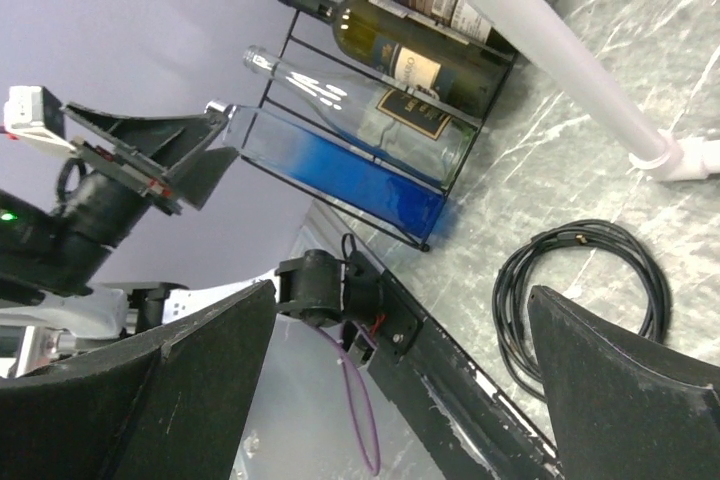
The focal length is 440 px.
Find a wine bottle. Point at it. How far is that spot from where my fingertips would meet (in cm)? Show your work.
Where the fingertips would meet: at (399, 292), depth ≈ 14.9 cm
Wine bottle: at (381, 119), depth ≈ 51.3 cm
Ahead = object depth - fingertip depth = 51.3 - 14.9 = 36.4 cm
Right of the fingertips ≈ -3.6 cm
Down from the fingertips ≈ -15.9 cm
Total distance = √(ahead² + right² + down²) = √(36.4² + (-3.6)² + (-15.9)²) = 39.9 cm
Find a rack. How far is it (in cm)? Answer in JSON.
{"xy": [416, 242], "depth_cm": 58.0}
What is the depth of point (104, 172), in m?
0.38
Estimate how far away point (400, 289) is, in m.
0.60
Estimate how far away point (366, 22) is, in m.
0.50
